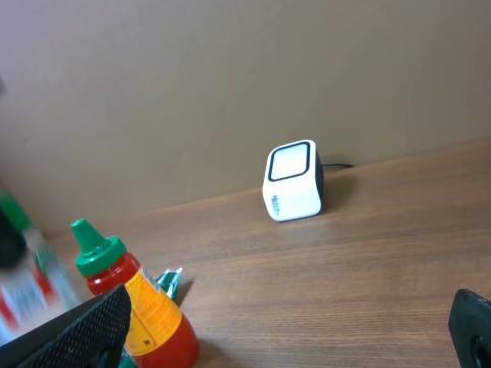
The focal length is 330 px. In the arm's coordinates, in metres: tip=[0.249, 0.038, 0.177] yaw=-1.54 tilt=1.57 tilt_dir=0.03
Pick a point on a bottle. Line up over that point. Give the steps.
Bottle: pixel (161, 340)
Where the gripper would land: below the picture
Error right in the picture ≈ -0.179 m
Error up in the picture ≈ 0.147 m
Picture right, in the arm's axes = (cos(yaw), sin(yaw)) = (cos(-1.54), sin(-1.54)) = (0.031, -1.000)
Picture up, in the arm's axes = (-sin(yaw), cos(yaw)) = (1.000, 0.031)
Move = error right · picture right + error up · picture up = -0.179 · (0.031, -1.000) + 0.147 · (1.000, 0.031) = (0.141, 0.184) m
New position = tip + move = (0.249, 0.038) + (0.141, 0.184) = (0.390, 0.222) m
Distance to move = √(0.141² + 0.184²) = 0.232 m
Lined up already (within 0.02 m)? 0.232 ≥ 0.02, so no
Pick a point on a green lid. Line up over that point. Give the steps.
Green lid: pixel (101, 249)
Where the gripper would land: below the picture
Error right in the picture ≈ -0.188 m
Error up in the picture ≈ 0.162 m
Picture right, in the arm's axes = (cos(yaw), sin(yaw)) = (cos(-1.54), sin(-1.54)) = (0.031, -1.000)
Picture up, in the arm's axes = (-sin(yaw), cos(yaw)) = (1.000, 0.031)
Move = error right · picture right + error up · picture up = -0.188 · (0.031, -1.000) + 0.162 · (1.000, 0.031) = (0.156, 0.193) m
New position = tip + move = (0.249, 0.038) + (0.156, 0.193) = (0.405, 0.231) m
Distance to move = √(0.156² + 0.193²) = 0.248 m
Lined up already (within 0.02 m)? 0.248 ≥ 0.02, so no
